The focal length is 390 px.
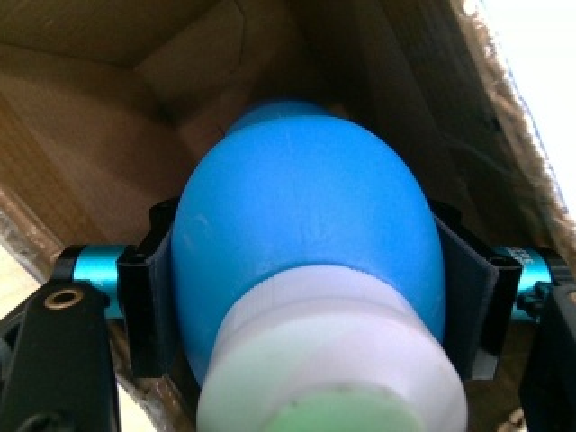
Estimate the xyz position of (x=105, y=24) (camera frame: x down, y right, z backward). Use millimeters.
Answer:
(-70, -67, -139)

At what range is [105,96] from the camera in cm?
15.6

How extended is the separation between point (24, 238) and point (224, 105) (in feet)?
0.534

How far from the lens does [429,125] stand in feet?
0.298

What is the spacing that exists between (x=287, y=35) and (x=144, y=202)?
132 mm

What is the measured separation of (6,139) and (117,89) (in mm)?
96

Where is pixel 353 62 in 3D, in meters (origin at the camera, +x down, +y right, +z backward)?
(-0.059, 0.025, -0.151)

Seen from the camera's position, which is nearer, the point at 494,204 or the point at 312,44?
the point at 494,204

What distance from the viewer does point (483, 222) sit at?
9.1cm

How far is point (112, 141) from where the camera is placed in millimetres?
141

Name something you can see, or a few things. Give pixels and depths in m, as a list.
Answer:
- blue bulb (308, 224): 0.075 m

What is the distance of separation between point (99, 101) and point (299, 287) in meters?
0.127

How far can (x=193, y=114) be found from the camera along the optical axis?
226 mm

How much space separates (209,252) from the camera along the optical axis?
7.8cm

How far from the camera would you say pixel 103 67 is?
172 millimetres

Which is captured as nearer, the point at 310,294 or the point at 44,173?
the point at 310,294

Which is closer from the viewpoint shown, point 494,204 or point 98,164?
point 494,204

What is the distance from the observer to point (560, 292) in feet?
0.233
